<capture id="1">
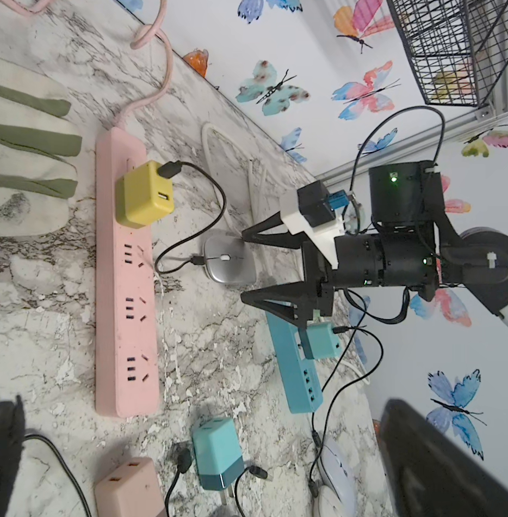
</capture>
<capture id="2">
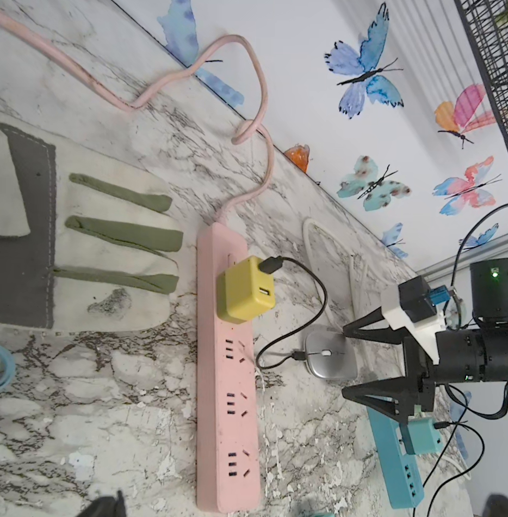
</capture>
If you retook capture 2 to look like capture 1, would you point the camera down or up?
down

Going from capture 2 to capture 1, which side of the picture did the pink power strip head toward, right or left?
left

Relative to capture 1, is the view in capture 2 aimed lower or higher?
higher

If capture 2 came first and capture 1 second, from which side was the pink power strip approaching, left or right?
right

